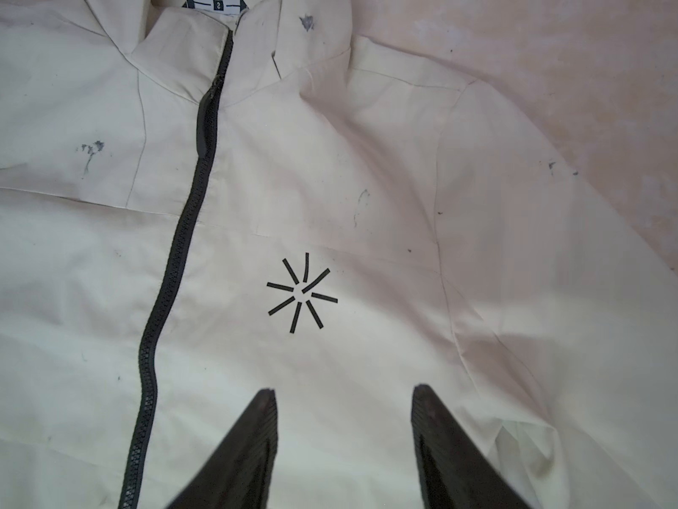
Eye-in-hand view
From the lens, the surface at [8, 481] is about 21.1 centimeters away.
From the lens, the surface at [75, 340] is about 21.9 centimeters away.
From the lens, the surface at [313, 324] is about 19.8 centimeters away.
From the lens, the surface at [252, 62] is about 22.7 centimeters away.
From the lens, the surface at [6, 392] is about 22.0 centimeters away.
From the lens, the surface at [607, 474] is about 19.0 centimeters away.
